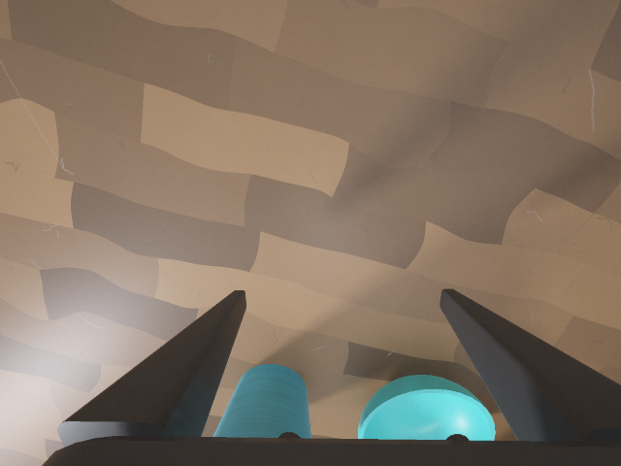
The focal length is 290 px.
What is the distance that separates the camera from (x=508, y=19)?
12.8cm

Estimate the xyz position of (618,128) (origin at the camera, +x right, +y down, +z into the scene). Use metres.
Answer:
(0.152, -0.052, 0.142)

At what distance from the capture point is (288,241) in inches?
6.55

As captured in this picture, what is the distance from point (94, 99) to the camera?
0.468 feet

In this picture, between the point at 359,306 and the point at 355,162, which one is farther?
the point at 359,306

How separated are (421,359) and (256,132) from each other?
17.7 cm

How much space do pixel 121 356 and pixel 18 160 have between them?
13.4 cm

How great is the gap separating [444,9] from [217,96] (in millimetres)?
111

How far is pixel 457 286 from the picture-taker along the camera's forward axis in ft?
0.571

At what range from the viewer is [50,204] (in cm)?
16.2

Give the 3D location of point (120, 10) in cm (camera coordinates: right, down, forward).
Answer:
(-8.6, -10.1, 13.0)

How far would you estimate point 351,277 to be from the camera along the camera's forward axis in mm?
173

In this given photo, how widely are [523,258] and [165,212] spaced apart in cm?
20.7

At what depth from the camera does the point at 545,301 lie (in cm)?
17.6

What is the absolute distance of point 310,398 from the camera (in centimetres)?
20.7

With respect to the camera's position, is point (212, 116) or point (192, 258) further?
point (192, 258)
